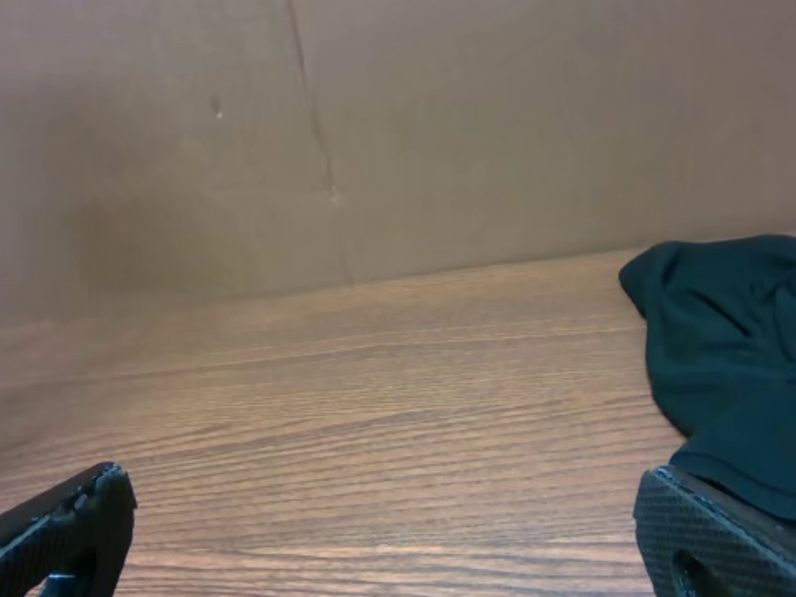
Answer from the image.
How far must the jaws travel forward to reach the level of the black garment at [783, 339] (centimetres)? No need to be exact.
27 cm.
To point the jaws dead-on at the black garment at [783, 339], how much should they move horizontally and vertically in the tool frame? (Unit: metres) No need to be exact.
0.29 m right and 0.12 m down.
